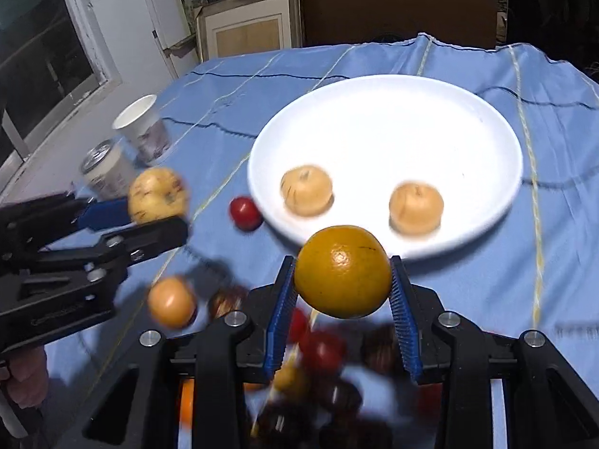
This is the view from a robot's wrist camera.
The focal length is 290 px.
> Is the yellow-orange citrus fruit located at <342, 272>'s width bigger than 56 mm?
no
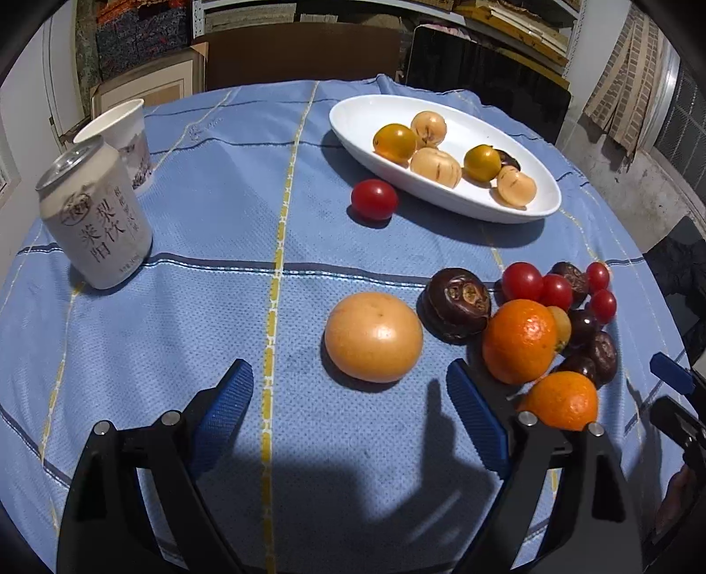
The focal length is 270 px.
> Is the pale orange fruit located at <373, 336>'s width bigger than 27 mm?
yes
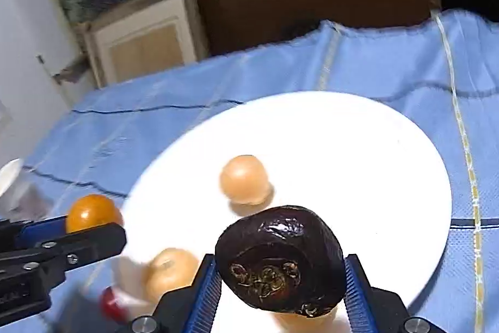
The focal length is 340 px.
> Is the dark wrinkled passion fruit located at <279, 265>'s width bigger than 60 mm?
no
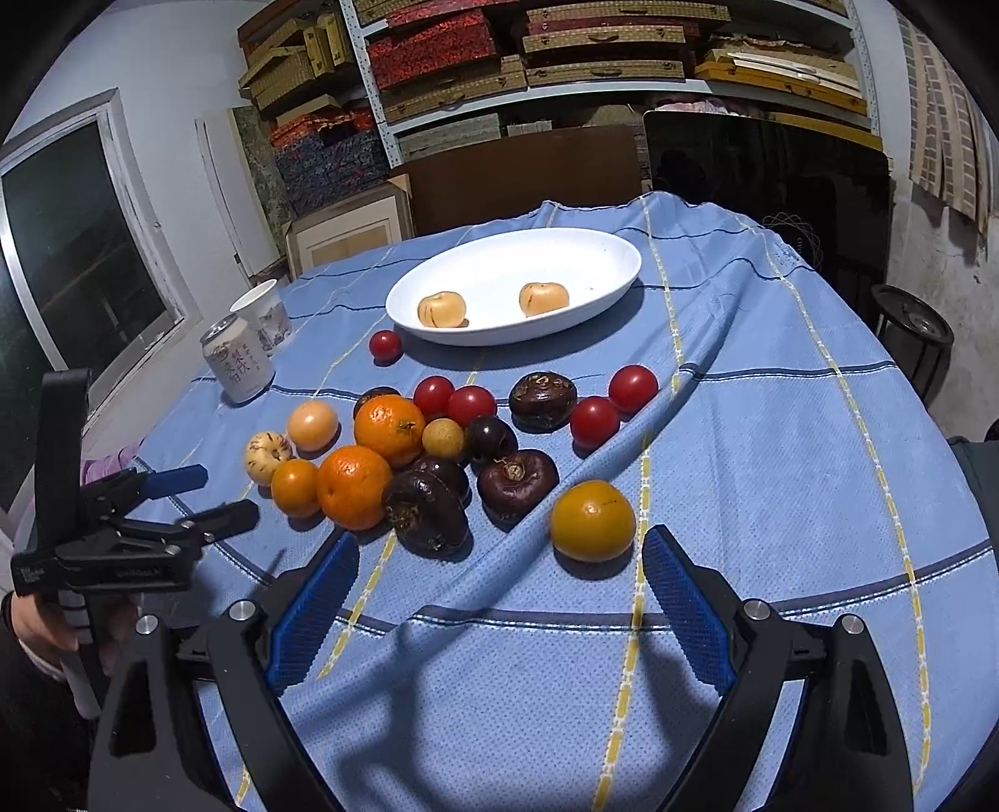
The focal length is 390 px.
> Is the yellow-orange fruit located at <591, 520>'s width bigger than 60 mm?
no
